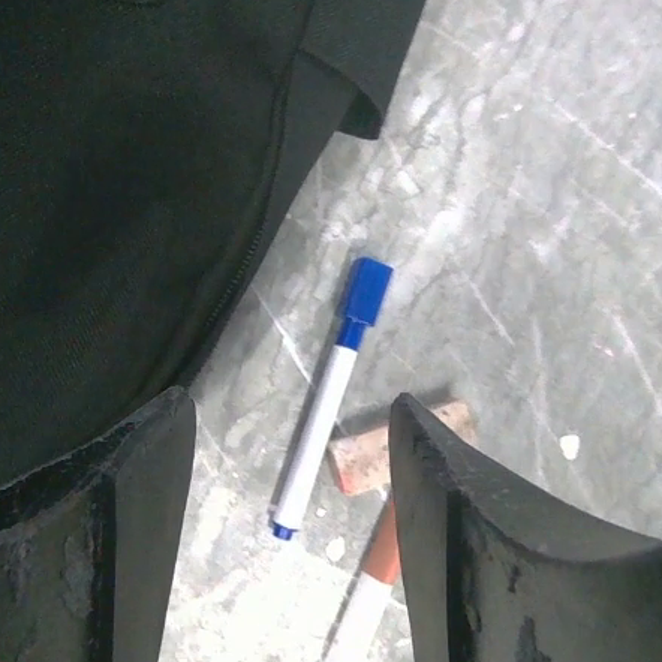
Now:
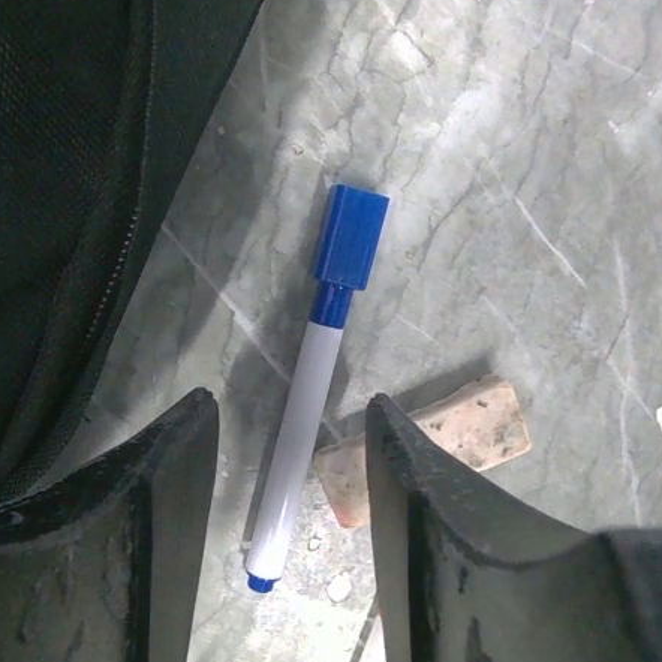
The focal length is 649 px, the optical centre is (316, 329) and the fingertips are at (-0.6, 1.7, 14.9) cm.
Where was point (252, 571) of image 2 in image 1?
[278, 522]
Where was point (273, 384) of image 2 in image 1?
[303, 388]
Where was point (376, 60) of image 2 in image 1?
[388, 185]
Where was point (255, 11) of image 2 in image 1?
[325, 143]
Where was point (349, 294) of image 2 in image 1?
[363, 329]
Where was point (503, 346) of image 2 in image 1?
[460, 380]
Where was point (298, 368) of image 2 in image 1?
[323, 378]
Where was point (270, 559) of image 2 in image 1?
[293, 513]
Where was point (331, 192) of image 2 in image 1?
[356, 262]
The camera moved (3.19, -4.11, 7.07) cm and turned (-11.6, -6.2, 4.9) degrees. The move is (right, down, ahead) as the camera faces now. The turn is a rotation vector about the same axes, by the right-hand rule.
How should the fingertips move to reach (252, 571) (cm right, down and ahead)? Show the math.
Same point in image 1: (278, 522)
Lens distortion: small
Without the rotation = (278, 522) rotated by (11.6, 6.2, -4.9) degrees = (359, 385)
Parallax in y = 385 - 571 = -186 px
Pixels from centre = 385 - 329 = 56 px
Depth = (focal length × move down - pixels from centre × move ahead) / parallax = (649 × (-4.11) - 56 × 7.07) / (-186) = (-2667.39 - 395.92) / (-186) = -3063.31 / (-186) = 16.5 cm
Right of the camera = (x - centre x) × depth / focal length = (252 - 316) × 16.5 / 649 = -1.6 cm
Down from the camera = (y - centre y) × depth / focal length = (571 - 329) × 16.5 / 649 = 6.2 cm
From the fingertips = (right, down, depth) - fingertips = (-1.6, 6.2, 16.5) - (-0.6, 1.7, 14.9) = (-1.0, 4.5, 1.6) cm
Between the fingers? no
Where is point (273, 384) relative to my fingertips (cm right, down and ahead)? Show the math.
Same point in image 1: (303, 388)
Lens distortion: small
Without the rotation = (303, 388) rotated by (11.6, 6.2, -4.9) degrees = (373, 254)
Parallax in y = 254 - 384 = -130 px
Pixels from centre = 254 - 329 = -75 px
Depth = (focal length × move down - pixels from centre × move ahead) / parallax = (649 × (-4.11) - (-75) × 7.07) / (-130) = (-2667.39 - (-530.25)) / (-130) = -2137.14 / (-130) = 16.4 cm
Right of the camera = (x - centre x) × depth / focal length = (273 - 316) × 16.4 / 649 = -1.1 cm
Down from the camera = (y - centre y) × depth / focal length = (384 - 329) × 16.4 / 649 = 1.4 cm
From the fingertips = (right, down, depth) - fingertips = (-1.1, 1.4, 16.4) - (-0.6, 1.7, 14.9) = (-0.5, -0.3, 1.5) cm
Between the fingers? maybe
